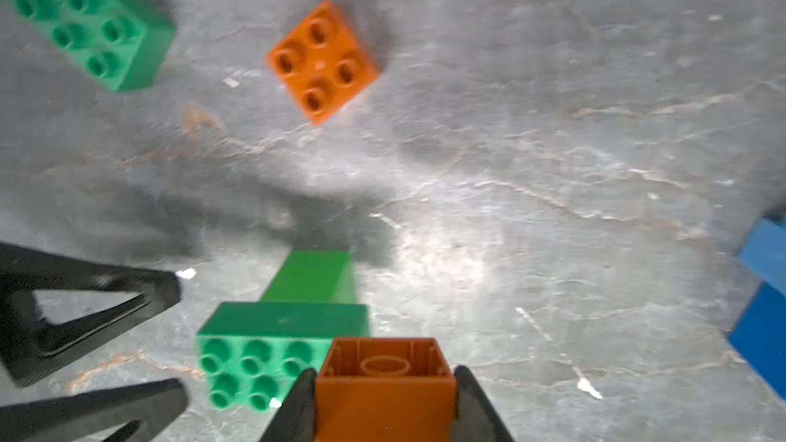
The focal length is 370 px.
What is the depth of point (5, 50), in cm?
17.4
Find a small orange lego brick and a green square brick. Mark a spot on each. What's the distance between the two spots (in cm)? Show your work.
Small orange lego brick: pixel (321, 61), depth ≈ 13.7 cm
Green square brick: pixel (314, 277), depth ≈ 16.5 cm
Gap in the image plane ≈ 8.3 cm
Depth gap = 16.5 − 13.7 = 2.8 cm
Total distance = √(gap in the image plane² + depth gap²) = √(8.3² + 2.8²) = 8.8 cm
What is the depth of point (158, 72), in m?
0.167
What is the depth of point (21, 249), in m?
0.154
